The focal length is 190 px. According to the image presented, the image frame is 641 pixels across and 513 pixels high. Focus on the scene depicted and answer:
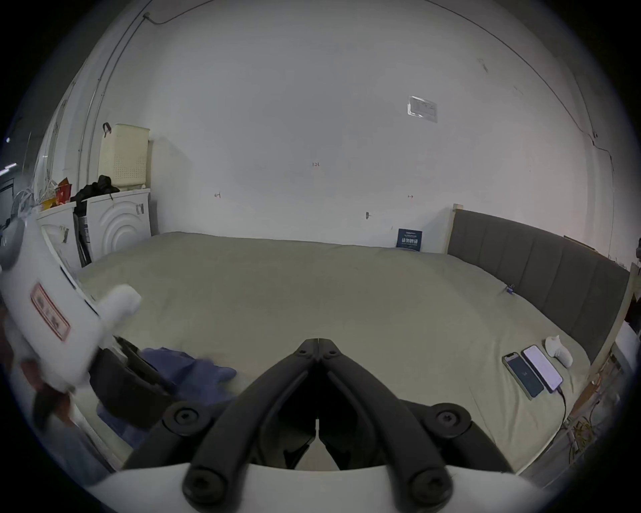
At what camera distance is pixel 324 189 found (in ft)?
3.58

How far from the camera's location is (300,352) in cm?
9.1

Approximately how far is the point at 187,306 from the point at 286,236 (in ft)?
2.74

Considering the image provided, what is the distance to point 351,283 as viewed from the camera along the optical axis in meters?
0.61

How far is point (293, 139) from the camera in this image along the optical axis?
997mm

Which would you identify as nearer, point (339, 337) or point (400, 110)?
point (339, 337)

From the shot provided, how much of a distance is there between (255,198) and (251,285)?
751mm

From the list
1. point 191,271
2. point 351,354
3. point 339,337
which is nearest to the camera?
point 351,354

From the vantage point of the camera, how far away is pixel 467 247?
87.4 cm

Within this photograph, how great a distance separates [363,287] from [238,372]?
0.44 metres

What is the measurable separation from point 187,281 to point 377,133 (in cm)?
122.9

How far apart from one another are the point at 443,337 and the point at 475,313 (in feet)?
0.63

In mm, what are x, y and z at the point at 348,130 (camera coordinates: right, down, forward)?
(166, -763, 974)

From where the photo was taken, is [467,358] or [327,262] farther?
[327,262]

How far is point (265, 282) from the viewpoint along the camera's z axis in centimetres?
57.2

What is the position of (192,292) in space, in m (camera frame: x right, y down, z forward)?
(-0.370, 0.101, 0.460)

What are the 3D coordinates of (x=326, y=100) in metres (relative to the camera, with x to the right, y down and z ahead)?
(0.036, -0.965, 0.911)

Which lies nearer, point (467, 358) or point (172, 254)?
point (467, 358)

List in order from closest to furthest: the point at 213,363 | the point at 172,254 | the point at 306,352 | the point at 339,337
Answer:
the point at 306,352, the point at 213,363, the point at 339,337, the point at 172,254

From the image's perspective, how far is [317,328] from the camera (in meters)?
0.39

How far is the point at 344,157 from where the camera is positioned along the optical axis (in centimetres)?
102.9

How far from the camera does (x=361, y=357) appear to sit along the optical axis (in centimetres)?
31.8

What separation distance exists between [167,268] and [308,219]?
81.9cm
